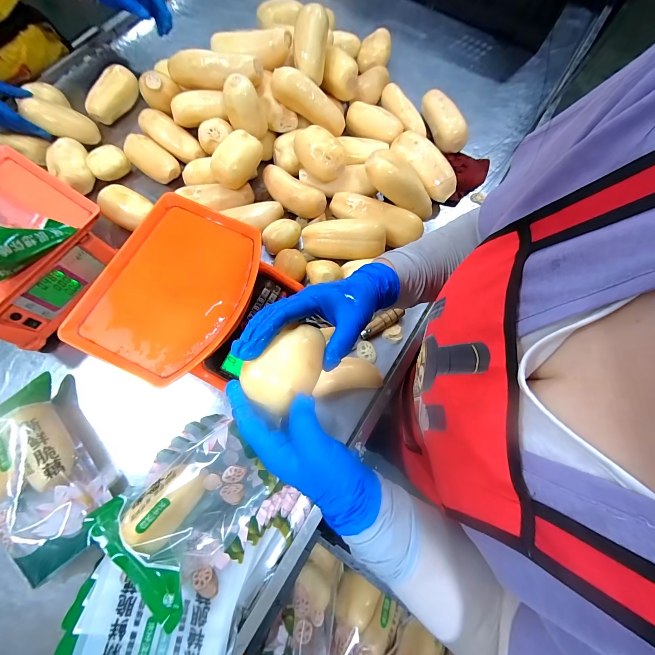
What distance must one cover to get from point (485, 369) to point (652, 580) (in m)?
0.123

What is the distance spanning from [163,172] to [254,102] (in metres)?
0.238

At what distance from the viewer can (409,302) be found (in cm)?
35.4

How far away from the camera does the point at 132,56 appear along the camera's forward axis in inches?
30.62

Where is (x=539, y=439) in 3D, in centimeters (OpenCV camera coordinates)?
(13.6, 7.2, 18.2)

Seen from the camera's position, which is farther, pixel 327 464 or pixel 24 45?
pixel 24 45

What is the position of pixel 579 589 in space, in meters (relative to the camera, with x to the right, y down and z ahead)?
(0.126, 0.131, 0.141)

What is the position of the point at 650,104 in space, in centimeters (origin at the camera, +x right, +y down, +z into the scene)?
(18.0, -12.4, 15.8)

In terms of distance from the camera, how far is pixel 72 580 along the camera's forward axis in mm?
435

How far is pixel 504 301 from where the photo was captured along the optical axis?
8.35 inches

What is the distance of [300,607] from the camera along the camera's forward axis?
487 mm

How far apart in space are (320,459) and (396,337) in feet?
1.173

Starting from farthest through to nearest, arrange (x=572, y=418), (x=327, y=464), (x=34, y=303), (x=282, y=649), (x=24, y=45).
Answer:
(x=24, y=45)
(x=34, y=303)
(x=282, y=649)
(x=327, y=464)
(x=572, y=418)

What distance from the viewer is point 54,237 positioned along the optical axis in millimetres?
446

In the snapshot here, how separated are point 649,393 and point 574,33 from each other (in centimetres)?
124.3

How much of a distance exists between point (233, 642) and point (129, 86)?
3.709 ft

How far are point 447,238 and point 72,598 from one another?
74.5 centimetres

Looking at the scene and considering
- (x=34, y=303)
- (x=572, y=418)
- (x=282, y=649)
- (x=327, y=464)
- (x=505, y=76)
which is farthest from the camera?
(x=505, y=76)

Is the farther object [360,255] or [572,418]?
[360,255]

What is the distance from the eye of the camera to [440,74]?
0.806 metres

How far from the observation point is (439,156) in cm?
58.5

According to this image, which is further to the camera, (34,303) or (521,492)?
(34,303)

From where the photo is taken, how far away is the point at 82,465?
0.449 metres
